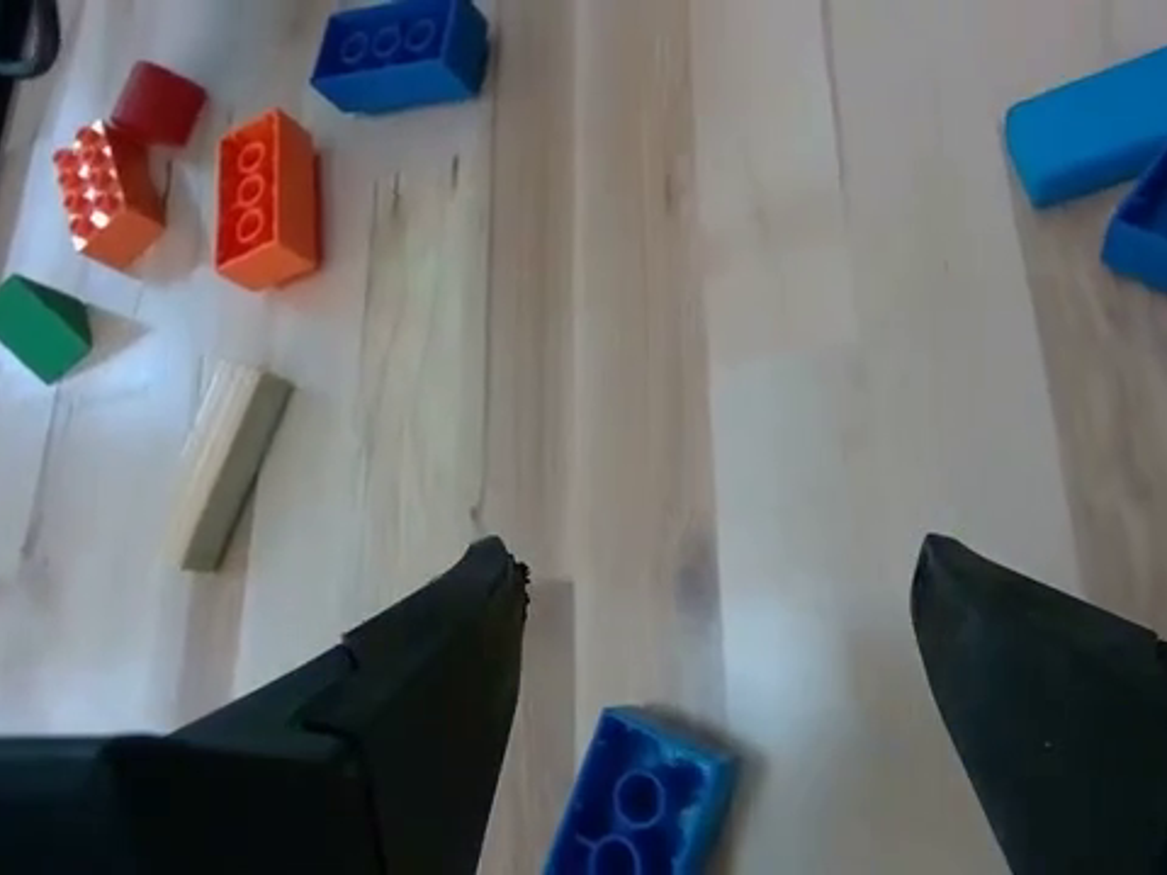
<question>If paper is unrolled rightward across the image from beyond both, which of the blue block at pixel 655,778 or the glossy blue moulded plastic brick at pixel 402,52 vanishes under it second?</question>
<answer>the blue block</answer>
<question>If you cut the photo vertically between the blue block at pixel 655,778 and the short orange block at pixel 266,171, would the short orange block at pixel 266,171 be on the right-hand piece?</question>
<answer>no</answer>
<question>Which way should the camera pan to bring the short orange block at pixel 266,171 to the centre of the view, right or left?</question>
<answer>left</answer>
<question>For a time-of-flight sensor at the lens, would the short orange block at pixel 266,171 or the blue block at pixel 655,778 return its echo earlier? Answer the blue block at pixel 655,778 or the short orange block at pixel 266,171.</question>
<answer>the blue block</answer>
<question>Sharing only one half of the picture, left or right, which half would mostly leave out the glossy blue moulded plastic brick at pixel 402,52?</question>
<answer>right</answer>
